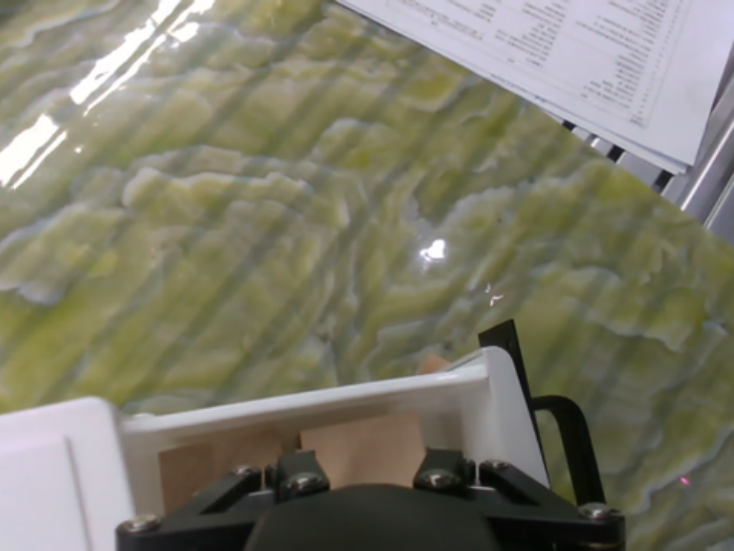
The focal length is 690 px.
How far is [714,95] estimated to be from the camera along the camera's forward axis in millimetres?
530

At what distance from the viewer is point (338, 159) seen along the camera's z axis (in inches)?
18.88

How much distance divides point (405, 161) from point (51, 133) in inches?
9.30

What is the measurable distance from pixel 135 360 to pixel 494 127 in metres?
0.293

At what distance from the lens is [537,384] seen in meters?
0.454

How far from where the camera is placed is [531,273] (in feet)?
1.555

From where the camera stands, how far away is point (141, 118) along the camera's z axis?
0.471m

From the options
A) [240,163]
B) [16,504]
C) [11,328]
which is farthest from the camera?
[240,163]

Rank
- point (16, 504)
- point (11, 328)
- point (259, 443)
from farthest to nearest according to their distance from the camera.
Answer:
point (11, 328) → point (259, 443) → point (16, 504)

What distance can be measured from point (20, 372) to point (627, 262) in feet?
1.317

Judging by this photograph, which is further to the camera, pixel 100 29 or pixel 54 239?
pixel 100 29

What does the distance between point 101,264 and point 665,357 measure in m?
0.378

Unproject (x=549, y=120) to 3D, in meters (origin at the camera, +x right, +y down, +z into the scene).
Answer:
(0.135, -0.115, 0.507)

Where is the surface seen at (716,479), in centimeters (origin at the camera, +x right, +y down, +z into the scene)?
(22.9, 13.4, 45.1)

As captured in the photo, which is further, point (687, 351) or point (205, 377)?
point (687, 351)

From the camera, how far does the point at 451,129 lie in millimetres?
495

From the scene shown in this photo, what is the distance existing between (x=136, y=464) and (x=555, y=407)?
0.168m

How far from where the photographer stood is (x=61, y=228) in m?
0.446

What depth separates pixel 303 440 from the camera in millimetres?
281

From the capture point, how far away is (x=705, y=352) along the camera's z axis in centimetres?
47.3

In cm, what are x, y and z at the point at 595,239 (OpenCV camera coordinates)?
(16.2, -2.5, 48.6)

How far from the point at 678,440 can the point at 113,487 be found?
0.370 metres

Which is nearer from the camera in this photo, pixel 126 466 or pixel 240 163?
pixel 126 466
